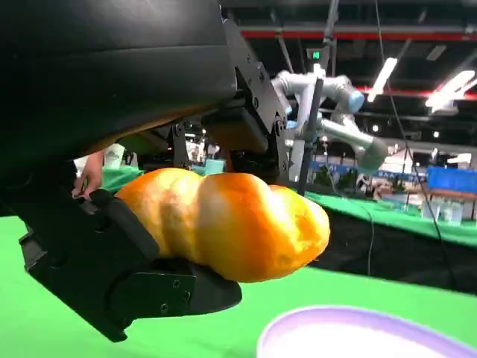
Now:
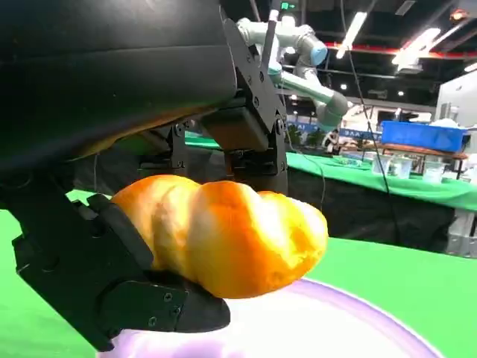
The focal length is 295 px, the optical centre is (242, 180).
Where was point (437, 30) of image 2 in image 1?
[472, 73]
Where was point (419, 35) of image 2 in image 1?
[452, 78]
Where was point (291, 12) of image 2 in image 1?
[321, 60]
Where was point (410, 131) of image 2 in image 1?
[458, 177]
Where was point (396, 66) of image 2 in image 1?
[430, 108]
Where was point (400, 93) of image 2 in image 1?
[436, 134]
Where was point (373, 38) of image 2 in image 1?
[405, 82]
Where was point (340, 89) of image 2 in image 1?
[373, 130]
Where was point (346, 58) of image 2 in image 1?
[378, 101]
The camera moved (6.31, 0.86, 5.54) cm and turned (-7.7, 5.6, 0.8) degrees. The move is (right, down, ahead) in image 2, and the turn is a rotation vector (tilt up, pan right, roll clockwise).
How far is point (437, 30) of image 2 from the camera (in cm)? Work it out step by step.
Same point in image 1: (472, 73)
Lens distortion: small
Corrected for the turn = (472, 73) rotated by (7.7, -5.6, -0.8) degrees = (439, 32)
Shift in x = 439 - 437 = 2 px, too small to triangulate
Depth ≈ 503.6 cm
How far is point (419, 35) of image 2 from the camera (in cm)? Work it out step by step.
Same point in image 1: (452, 78)
Lens distortion: small
Corrected for the turn = (452, 78) rotated by (7.7, -5.6, -0.8) degrees = (420, 37)
Shift in y = 37 - 35 = 2 px, too small to triangulate
Depth ≈ 523.7 cm
